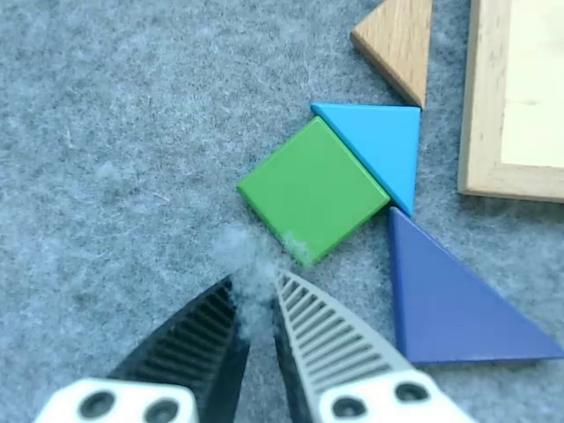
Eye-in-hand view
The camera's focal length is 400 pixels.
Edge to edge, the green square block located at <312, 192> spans 3 centimetres.
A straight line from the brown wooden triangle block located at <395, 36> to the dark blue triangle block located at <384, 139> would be 3 centimetres long.
